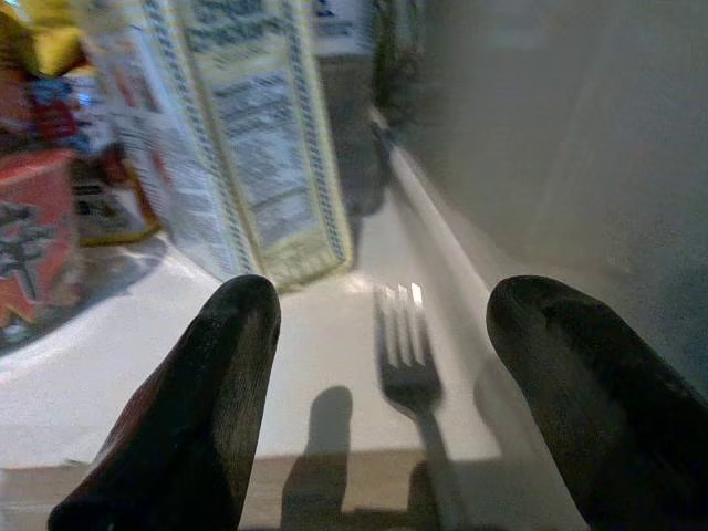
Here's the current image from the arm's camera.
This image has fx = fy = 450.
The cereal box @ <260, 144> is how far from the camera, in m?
0.223 m.
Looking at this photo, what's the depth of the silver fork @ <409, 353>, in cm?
It's about 20.1 cm away.
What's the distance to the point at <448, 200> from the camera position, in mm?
Looks like 258 mm.
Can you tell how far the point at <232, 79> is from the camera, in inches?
The point at <232, 79> sits about 8.0 in away.
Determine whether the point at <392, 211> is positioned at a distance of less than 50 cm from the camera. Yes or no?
yes
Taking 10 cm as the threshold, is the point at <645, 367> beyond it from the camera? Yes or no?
no
